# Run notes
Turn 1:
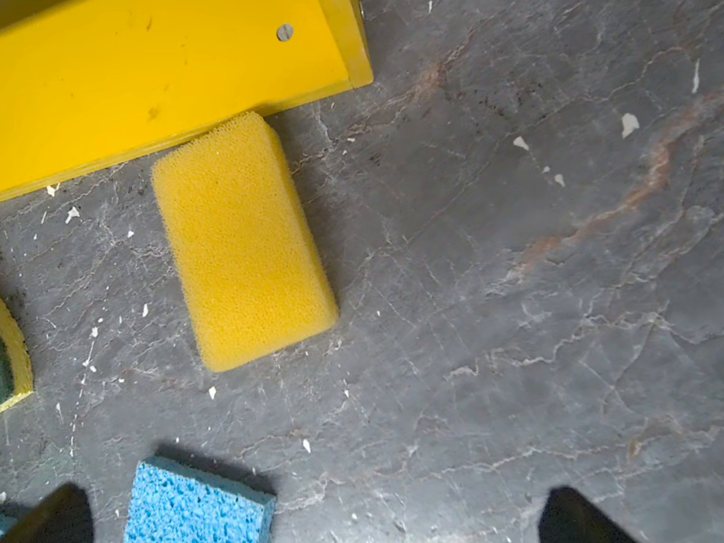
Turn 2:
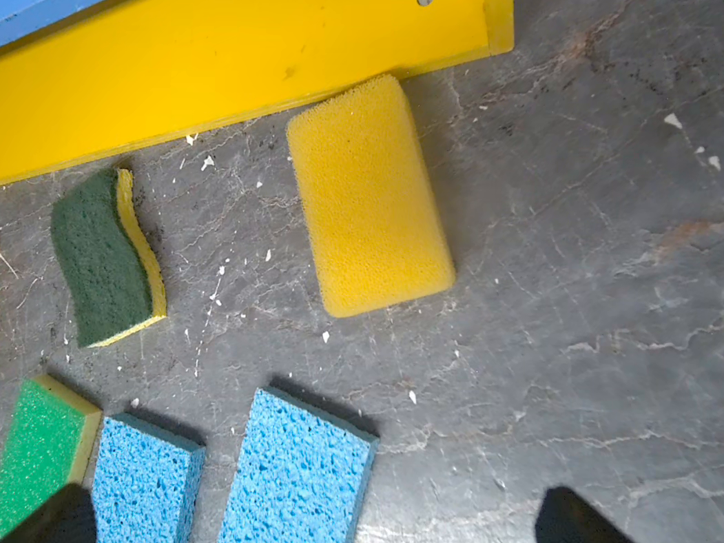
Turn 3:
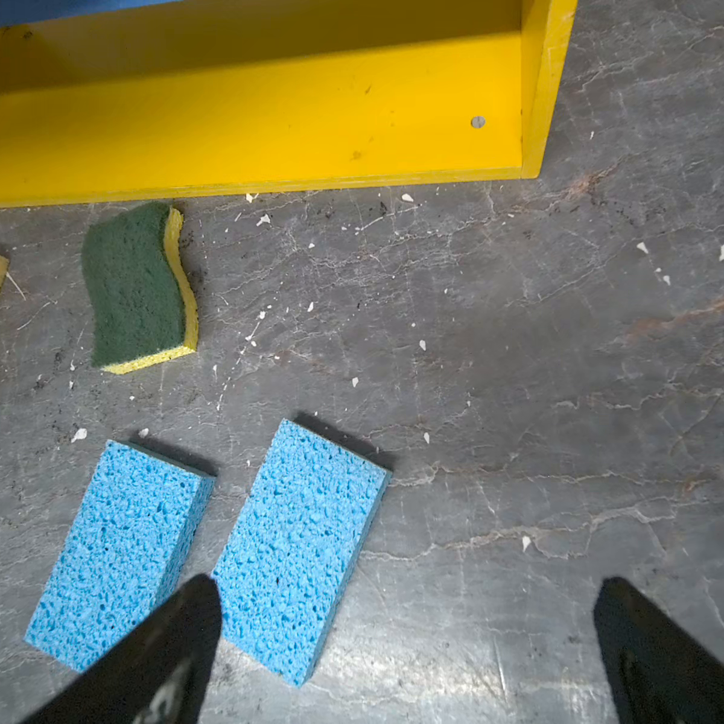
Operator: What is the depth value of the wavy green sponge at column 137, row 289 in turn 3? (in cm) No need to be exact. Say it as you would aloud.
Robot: Twenty-nine centimetres
